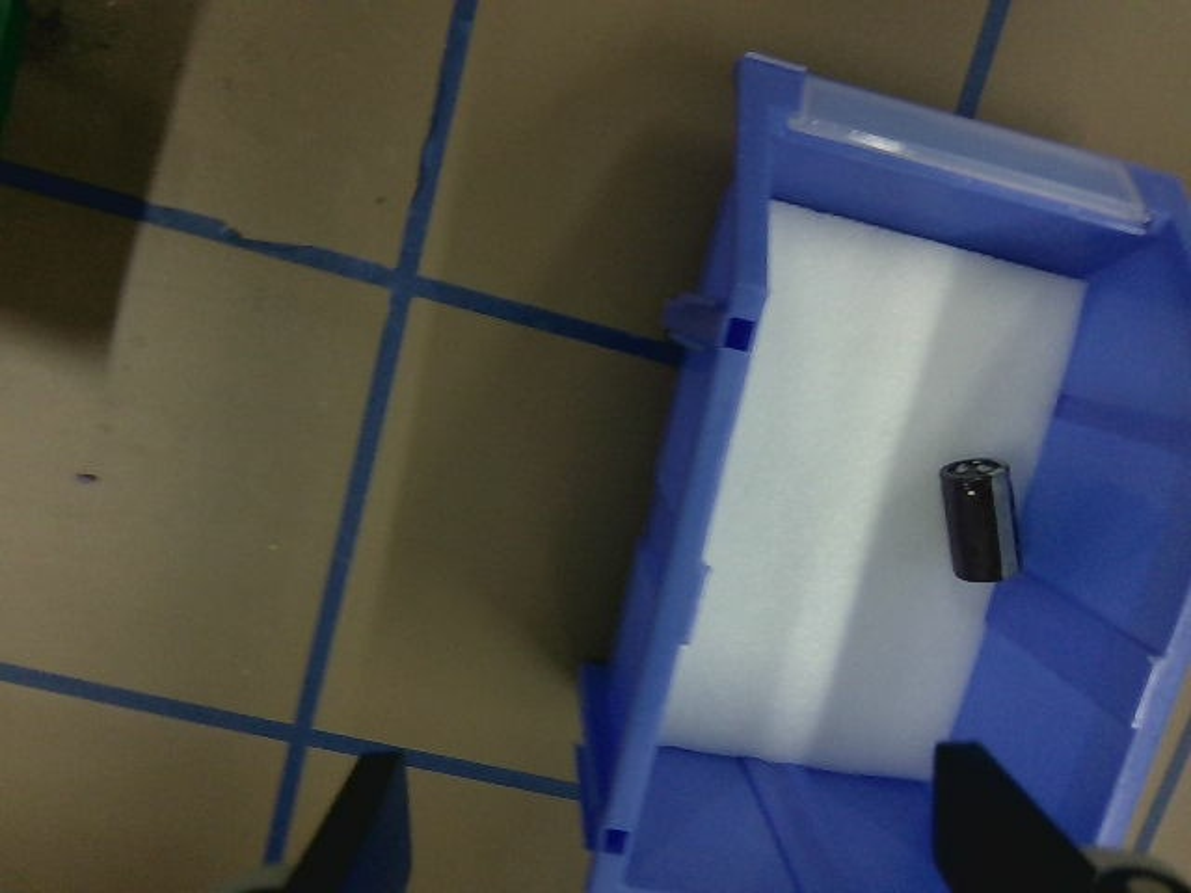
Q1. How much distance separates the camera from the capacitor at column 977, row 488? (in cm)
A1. 42.0 centimetres.

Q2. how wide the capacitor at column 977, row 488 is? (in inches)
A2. 1.2 inches.

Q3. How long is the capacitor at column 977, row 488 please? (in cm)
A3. 6.2 centimetres.

